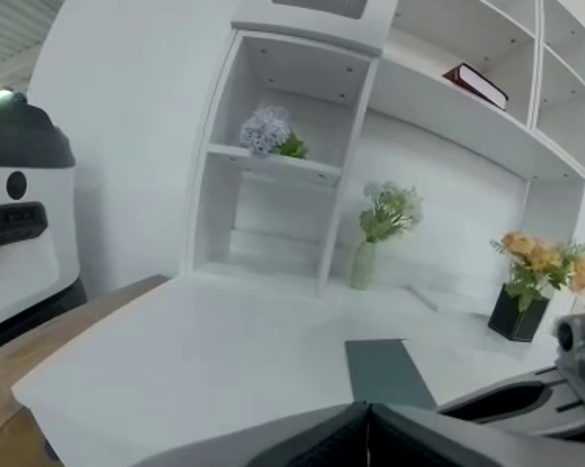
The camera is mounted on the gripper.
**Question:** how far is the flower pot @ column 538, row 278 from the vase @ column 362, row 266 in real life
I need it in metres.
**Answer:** ~0.405 metres

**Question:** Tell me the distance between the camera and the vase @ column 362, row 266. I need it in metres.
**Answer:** ~0.574 metres

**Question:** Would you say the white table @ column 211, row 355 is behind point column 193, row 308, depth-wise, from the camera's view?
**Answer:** nope

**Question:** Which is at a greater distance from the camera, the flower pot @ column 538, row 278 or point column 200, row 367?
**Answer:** the flower pot @ column 538, row 278

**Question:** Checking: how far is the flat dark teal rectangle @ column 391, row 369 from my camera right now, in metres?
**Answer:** ~0.249 metres

